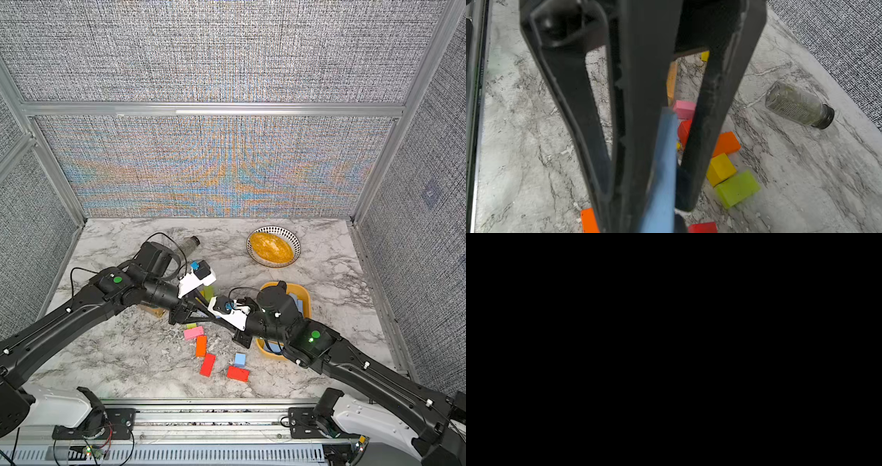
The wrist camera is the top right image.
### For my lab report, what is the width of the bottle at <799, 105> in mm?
57 mm

